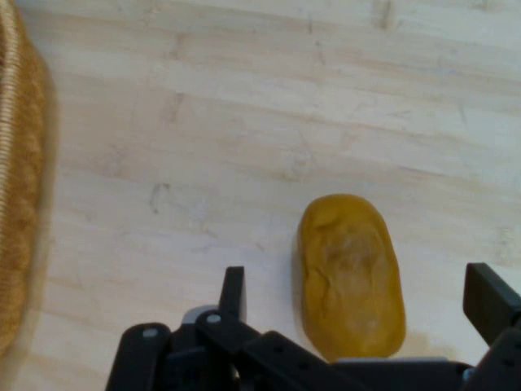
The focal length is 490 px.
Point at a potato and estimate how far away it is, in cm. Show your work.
Location: (350, 278)
Opposite edges: (301, 280), (399, 272)
Span in pixels = √((399 - 301)² + (280 - 272)²) = 98 px
Physical span ≈ 4.9 cm
Depth = focal length × physical span / span in pixels = 490 × 4.9 / 98 = 24.5 cm
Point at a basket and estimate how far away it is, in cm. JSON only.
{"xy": [18, 187], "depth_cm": 31.0}
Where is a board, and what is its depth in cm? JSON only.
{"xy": [245, 122], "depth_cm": 34.4}
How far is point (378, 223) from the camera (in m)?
0.26
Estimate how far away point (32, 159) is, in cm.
33.1
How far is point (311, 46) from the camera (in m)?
0.35
